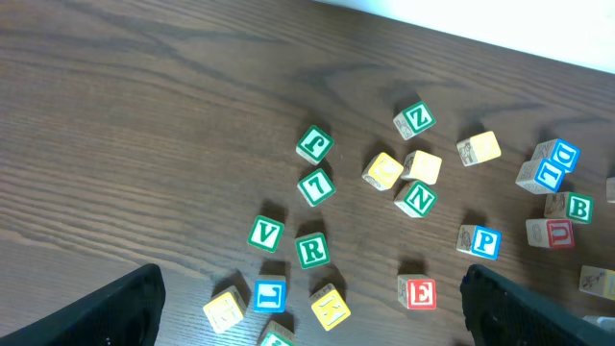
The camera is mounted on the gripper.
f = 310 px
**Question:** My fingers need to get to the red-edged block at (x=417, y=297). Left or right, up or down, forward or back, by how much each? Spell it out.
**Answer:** Right: eleven centimetres / down: eighteen centimetres / forward: sixteen centimetres

